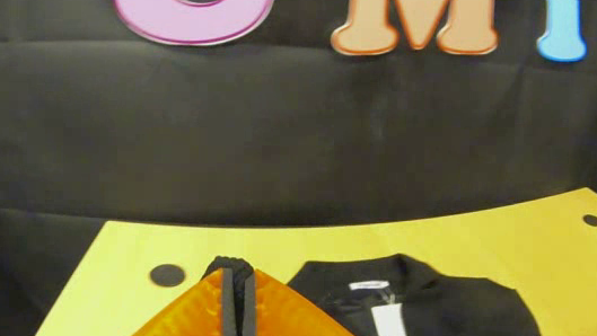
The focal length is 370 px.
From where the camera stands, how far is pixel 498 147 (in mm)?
669

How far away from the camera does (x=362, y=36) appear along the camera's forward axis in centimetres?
51.9

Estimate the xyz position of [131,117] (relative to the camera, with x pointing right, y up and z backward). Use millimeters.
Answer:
(-263, 84, -514)

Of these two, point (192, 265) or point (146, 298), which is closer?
point (146, 298)

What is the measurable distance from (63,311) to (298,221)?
0.429m

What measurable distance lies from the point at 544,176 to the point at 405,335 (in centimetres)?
57.9

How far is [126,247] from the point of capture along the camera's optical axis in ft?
1.611

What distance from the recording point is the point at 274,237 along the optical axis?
1.861 feet

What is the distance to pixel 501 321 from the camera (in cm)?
32.5

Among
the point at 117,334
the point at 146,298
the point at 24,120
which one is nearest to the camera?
the point at 117,334

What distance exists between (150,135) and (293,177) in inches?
9.88

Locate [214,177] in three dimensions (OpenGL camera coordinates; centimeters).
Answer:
(-13.7, -2.0, -58.2)

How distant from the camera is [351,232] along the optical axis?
59.4 centimetres

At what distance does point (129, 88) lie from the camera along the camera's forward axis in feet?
1.620

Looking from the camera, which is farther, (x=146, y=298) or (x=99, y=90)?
(x=99, y=90)

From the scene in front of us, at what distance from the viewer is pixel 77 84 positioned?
18.59 inches

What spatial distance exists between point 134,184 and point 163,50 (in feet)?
0.852

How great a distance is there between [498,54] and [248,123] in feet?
1.605

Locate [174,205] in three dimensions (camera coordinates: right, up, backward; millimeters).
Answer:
(-210, -80, -590)

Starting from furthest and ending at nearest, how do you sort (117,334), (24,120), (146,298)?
(24,120)
(146,298)
(117,334)

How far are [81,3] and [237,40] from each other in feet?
0.866

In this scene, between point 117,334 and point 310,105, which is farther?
point 310,105

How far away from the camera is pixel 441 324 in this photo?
13.70 inches
